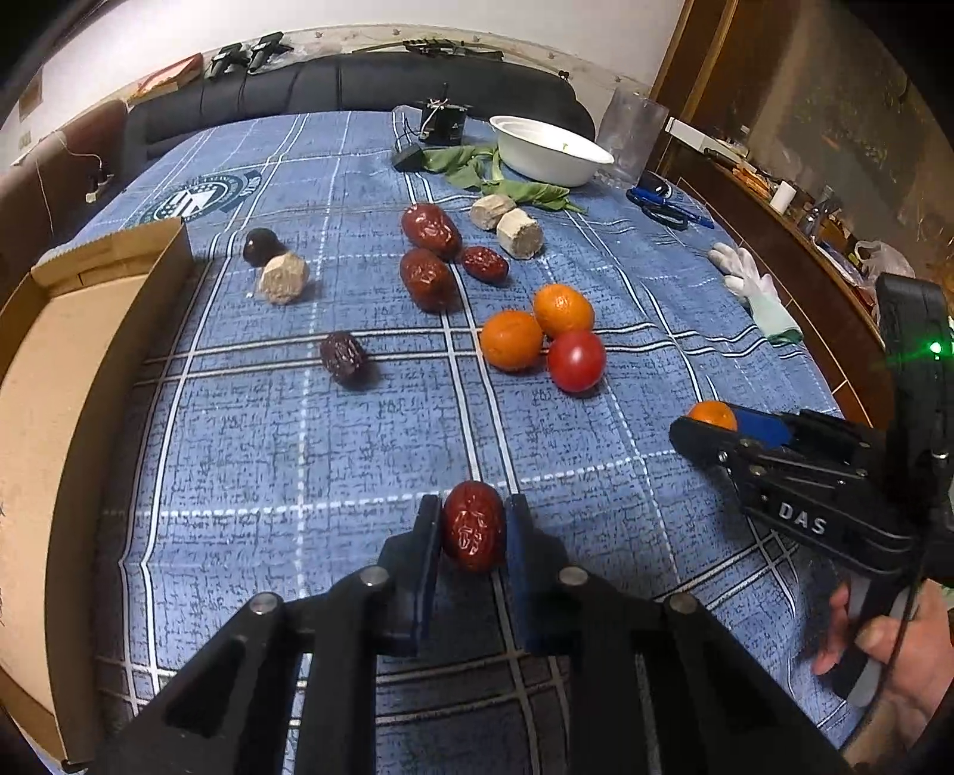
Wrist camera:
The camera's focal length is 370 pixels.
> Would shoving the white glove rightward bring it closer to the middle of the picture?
no
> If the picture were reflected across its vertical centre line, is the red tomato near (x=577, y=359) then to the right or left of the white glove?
right
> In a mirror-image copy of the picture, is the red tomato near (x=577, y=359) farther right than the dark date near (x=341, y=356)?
no
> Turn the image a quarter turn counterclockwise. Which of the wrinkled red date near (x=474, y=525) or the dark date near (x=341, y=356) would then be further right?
the wrinkled red date
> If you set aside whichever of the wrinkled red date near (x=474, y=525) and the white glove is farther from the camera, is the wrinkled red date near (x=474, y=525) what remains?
yes
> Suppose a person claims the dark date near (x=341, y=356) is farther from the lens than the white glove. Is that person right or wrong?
wrong
